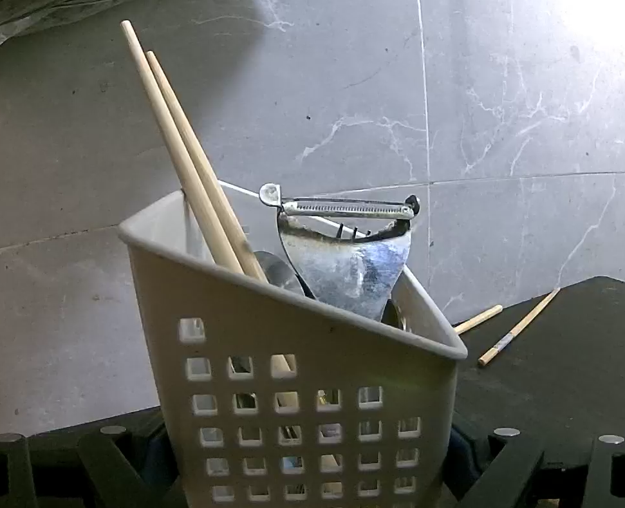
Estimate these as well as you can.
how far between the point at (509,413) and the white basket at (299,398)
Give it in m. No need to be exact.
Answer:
approx 0.27 m
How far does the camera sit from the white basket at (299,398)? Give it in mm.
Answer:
99 mm.
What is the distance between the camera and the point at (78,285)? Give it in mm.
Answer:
Roughly 313 mm.
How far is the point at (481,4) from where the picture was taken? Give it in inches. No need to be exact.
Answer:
Around 16 in.
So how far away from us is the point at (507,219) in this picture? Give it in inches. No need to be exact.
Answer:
I'd estimate 19 in.
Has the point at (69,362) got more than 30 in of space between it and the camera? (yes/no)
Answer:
no
